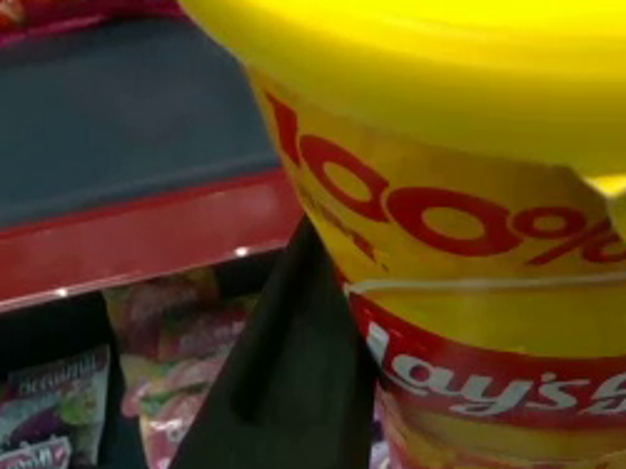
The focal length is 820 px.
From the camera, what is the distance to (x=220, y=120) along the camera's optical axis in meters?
0.45

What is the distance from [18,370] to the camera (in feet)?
3.02

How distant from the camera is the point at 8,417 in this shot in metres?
0.87

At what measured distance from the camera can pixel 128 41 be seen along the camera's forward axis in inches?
20.96

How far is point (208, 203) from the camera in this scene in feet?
1.34

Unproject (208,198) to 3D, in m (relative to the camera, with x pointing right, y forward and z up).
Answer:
(-0.047, 0.407, 0.017)

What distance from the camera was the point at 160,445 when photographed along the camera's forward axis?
30.19 inches

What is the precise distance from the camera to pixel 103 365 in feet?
2.90

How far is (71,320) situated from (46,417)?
0.10 m

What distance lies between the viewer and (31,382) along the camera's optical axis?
0.90 meters

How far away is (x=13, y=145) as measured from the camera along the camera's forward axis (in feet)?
1.53

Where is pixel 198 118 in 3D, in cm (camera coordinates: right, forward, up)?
(-5.8, 45.2, 6.2)

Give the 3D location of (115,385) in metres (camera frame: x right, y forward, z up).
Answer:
(-0.190, 0.874, -0.152)
